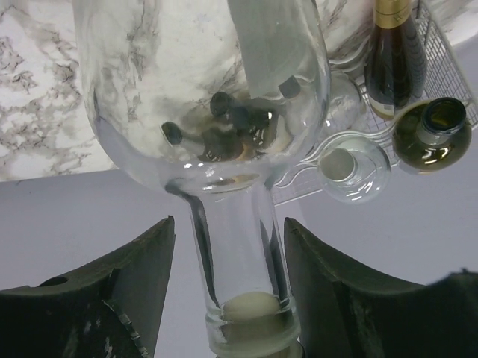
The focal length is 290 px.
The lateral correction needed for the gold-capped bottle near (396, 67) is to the right.
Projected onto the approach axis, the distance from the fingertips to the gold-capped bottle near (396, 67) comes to 23 centimeters.
